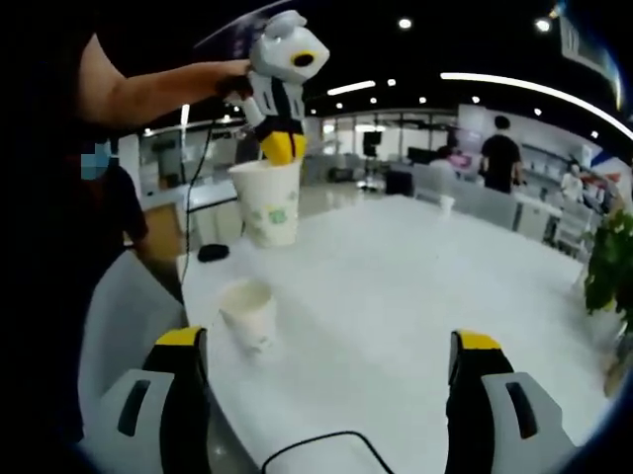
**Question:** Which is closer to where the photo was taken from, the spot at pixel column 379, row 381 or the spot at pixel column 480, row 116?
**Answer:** spot at pixel column 379, row 381

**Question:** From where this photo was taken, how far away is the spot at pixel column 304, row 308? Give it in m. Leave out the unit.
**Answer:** 0.376

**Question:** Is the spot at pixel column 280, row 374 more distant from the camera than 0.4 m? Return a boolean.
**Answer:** False

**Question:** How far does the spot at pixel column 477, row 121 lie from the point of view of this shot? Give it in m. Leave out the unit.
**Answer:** 3.487

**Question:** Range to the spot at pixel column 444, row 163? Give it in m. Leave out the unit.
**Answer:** 2.126

